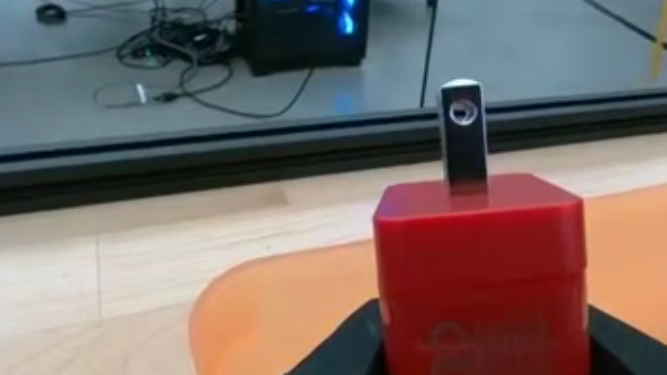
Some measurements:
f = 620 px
Query: Say the depth of pixel 201,99.
Result: 221.0 centimeters
Query: Is pixel 252,260 more than 35 centimeters from where the picture was taken?
Result: no
Query: From where this photo was taken, how far away is pixel 143,178?
Result: 26.7 centimeters
Query: how far pixel 8,233 from pixel 143,178
Result: 5.2 centimeters
Query: How far are pixel 252,260 and pixel 182,46 from each other?
Result: 240.2 centimeters
Query: What distance is pixel 8,233 from the camera at?
Result: 24.6 centimeters
